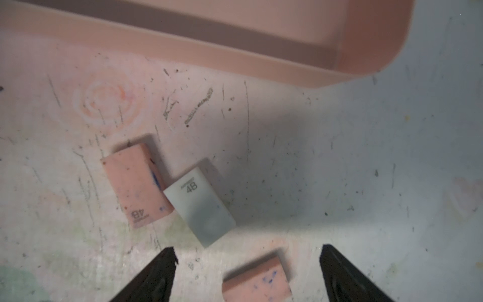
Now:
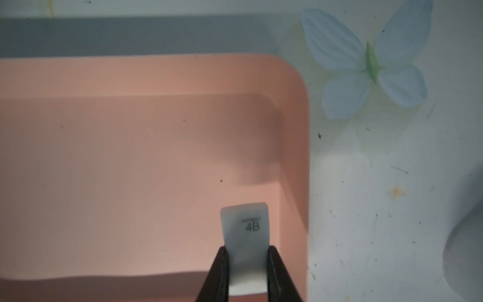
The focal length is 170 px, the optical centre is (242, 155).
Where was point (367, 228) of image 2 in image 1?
[438, 31]
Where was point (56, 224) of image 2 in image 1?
out of view
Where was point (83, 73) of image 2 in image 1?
out of view
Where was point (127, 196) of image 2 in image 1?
out of view
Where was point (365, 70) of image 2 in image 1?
out of view
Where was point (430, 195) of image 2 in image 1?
out of view
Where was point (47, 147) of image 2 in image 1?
out of view
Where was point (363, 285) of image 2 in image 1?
[423, 103]
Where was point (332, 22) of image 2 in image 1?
out of view
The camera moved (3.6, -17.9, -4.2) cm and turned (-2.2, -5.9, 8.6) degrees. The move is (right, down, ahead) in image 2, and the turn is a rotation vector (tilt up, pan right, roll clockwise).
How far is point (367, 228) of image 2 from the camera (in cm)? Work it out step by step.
In image 1: (438, 31)
Lens distortion: small, but non-square pixels can throw off triangulation
Depth by eye ≈ 15.4 cm
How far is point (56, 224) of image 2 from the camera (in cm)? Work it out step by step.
In image 1: out of view, so can't triangulate
Depth by eye ≈ 14.3 cm
